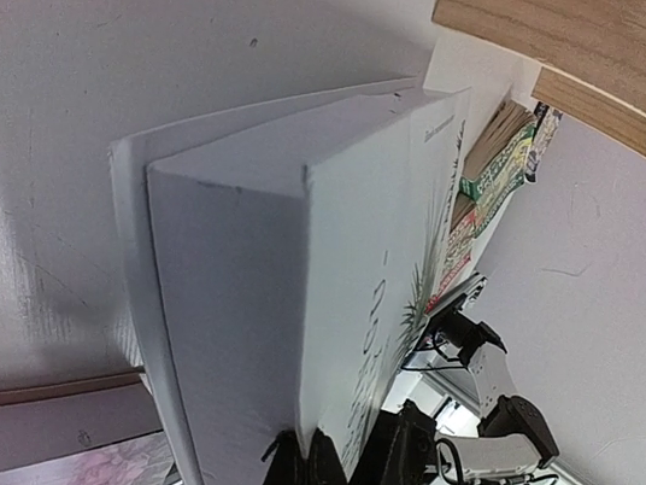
Looking at the spot at <357, 53> and the spot at <604, 410>, the one further back is the spot at <604, 410>.
The spot at <11, 232> appears at a camera distance of 12.7 cm.
Between the spot at <558, 89> and the spot at <570, 451>, the one closer to the camera is the spot at <558, 89>.
Between the spot at <555, 66> and the spot at <558, 89>, the distance is 39.2 cm.
The distance between the lens and the spot at <135, 393> is 21.8 cm.
